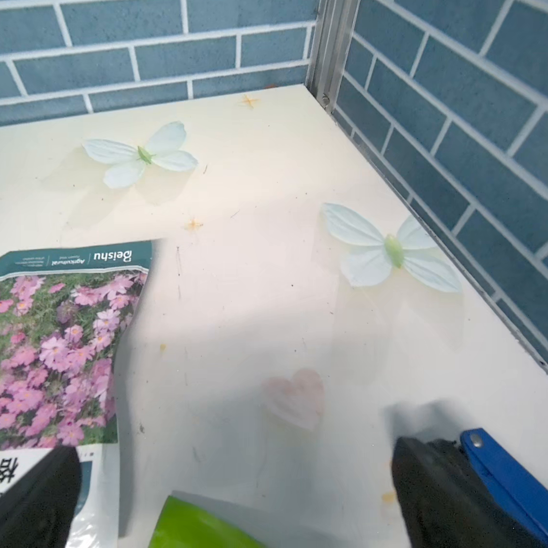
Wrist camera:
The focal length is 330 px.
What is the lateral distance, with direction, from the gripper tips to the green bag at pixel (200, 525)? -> Left 13 mm
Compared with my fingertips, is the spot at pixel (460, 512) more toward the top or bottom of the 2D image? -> Bottom
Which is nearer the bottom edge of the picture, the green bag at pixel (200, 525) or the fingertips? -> The green bag at pixel (200, 525)
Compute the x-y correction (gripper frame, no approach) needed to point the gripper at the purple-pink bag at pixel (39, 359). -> Left 112 mm, down 44 mm
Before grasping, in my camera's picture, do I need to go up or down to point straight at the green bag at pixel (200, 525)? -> Down
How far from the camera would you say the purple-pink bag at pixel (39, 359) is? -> 194 mm
